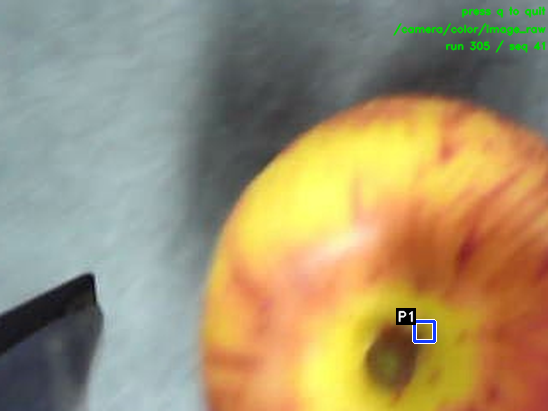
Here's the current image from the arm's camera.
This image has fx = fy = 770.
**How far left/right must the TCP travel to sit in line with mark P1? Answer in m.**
Right 0.007 m.

